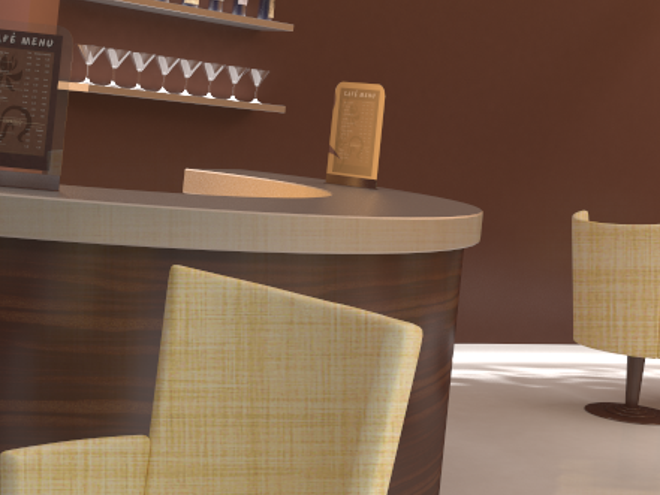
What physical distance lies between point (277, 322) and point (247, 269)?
0.71 metres

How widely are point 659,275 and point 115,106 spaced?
276 centimetres

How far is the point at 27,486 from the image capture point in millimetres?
2524

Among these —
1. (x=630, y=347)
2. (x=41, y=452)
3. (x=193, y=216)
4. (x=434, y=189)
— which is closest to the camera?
(x=41, y=452)

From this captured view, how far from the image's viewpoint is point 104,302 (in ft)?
10.7

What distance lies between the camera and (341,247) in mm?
3496

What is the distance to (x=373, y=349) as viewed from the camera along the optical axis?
2.48 meters

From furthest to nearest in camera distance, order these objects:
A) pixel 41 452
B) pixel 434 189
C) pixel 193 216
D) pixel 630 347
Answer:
pixel 434 189 → pixel 630 347 → pixel 193 216 → pixel 41 452

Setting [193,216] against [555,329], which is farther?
[555,329]

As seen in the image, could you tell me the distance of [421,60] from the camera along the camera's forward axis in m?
7.65

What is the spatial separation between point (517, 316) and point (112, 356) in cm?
525

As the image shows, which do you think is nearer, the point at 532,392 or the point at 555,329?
the point at 532,392

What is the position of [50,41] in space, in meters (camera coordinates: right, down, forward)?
(-0.70, -0.52, 3.34)

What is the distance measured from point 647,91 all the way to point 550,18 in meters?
0.89

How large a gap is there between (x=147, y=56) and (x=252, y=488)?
386cm

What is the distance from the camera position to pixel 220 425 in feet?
8.91

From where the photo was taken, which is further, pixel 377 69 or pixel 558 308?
pixel 558 308

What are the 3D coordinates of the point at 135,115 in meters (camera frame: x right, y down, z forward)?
(-0.94, -0.64, 6.47)

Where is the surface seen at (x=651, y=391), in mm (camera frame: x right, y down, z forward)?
(1849, 823, 7631)

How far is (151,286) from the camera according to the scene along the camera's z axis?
10.8 ft

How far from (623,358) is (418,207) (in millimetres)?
4852

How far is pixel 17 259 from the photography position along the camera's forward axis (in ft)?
10.5

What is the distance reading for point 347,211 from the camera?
369 centimetres
